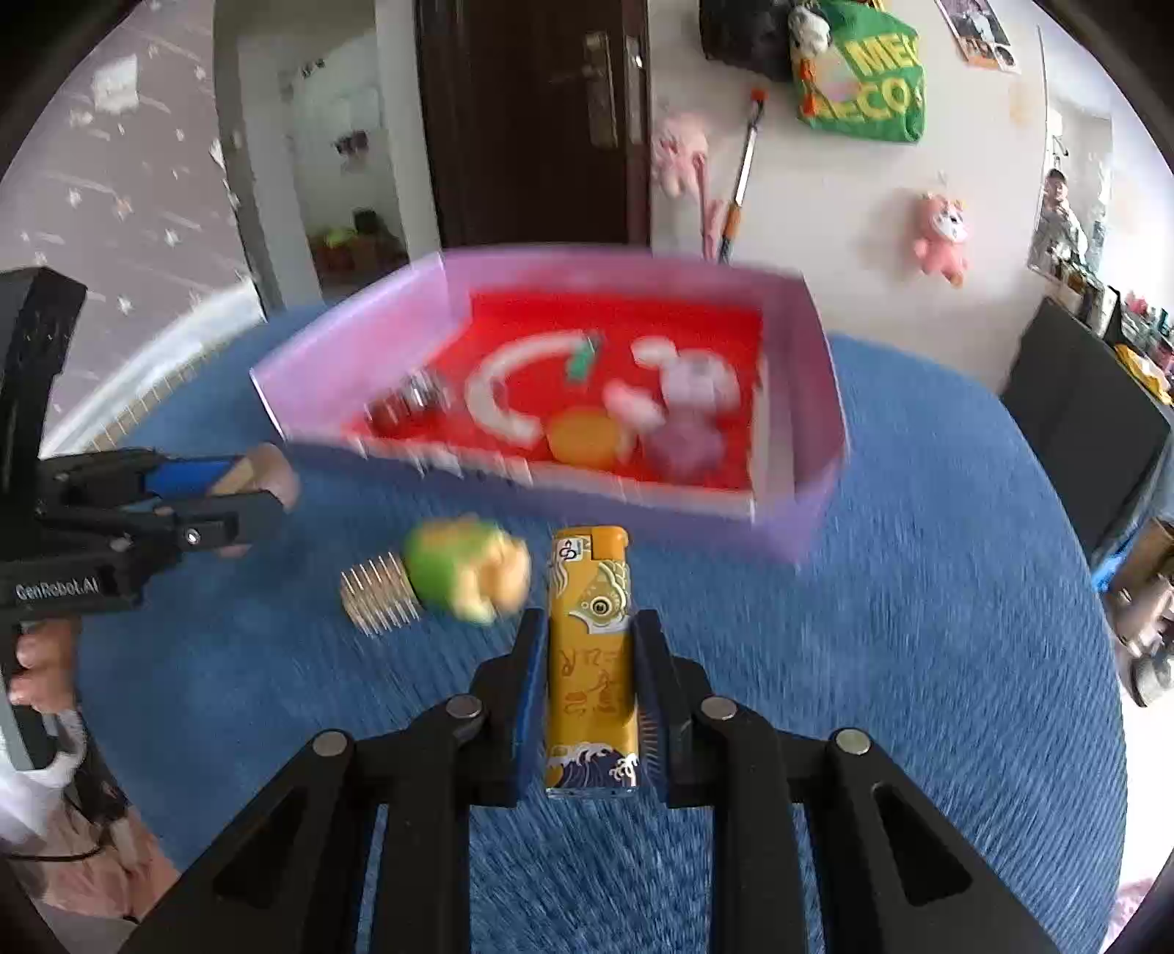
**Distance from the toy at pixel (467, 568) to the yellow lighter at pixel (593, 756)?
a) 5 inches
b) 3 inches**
b

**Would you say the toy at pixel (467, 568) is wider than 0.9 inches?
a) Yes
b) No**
a

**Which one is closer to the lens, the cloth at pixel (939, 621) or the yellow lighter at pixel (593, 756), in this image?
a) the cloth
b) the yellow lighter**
b

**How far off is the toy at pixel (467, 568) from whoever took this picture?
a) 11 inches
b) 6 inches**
b

